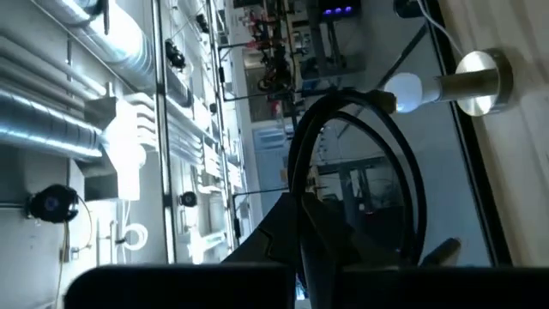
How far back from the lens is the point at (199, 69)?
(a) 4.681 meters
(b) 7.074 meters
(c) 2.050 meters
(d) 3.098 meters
(a)
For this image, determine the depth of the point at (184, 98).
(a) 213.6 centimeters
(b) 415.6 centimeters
(b)
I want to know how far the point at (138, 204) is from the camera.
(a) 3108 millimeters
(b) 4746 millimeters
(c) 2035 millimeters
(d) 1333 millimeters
(a)
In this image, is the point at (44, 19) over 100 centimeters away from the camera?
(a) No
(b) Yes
(b)
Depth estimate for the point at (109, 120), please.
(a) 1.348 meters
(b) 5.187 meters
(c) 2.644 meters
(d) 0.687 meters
(c)
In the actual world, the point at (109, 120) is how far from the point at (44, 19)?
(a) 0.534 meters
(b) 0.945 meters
(b)
